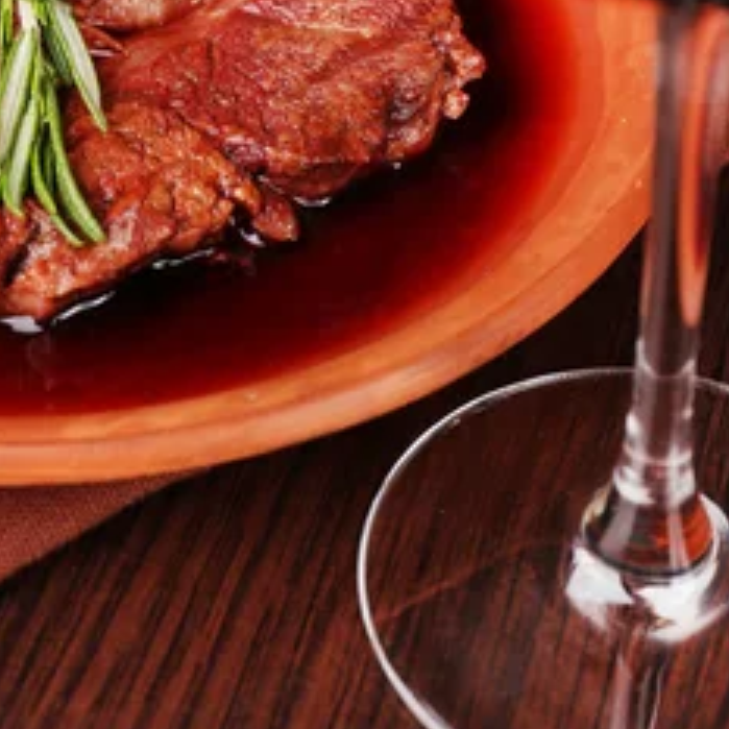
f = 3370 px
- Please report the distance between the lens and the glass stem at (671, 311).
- about 49.6 centimeters
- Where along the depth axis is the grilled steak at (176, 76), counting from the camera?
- about 58.5 centimeters
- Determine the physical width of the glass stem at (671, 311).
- about 0.8 centimeters
